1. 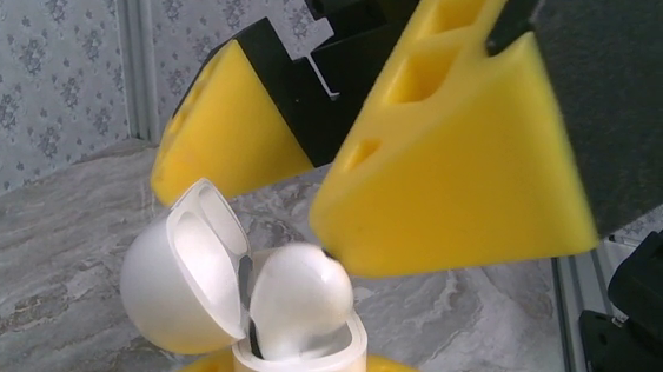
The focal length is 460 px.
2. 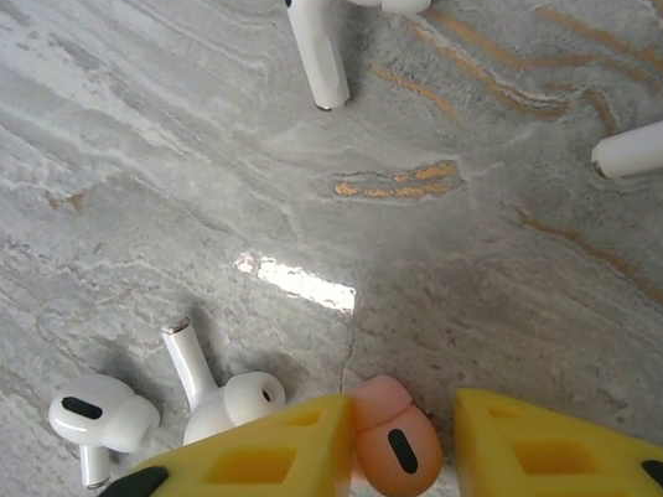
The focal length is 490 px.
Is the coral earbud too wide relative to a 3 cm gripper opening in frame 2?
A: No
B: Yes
A
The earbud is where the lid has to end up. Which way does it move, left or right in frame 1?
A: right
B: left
A
